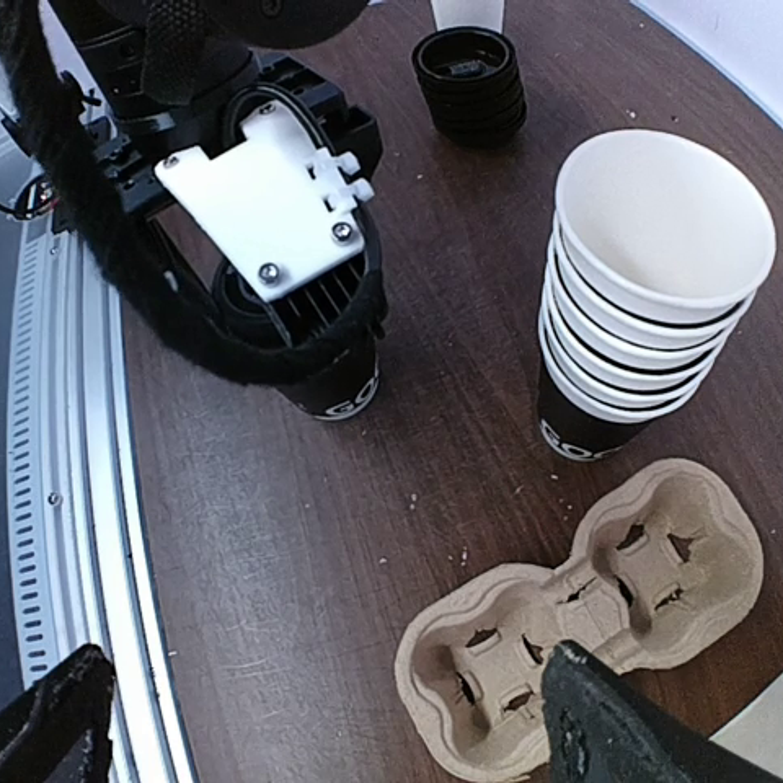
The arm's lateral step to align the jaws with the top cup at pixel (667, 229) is 12.6 centimeters right.
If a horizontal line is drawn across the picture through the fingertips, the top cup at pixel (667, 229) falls above it.
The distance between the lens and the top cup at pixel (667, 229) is 17.0 centimeters.
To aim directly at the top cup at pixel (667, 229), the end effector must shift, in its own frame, up.
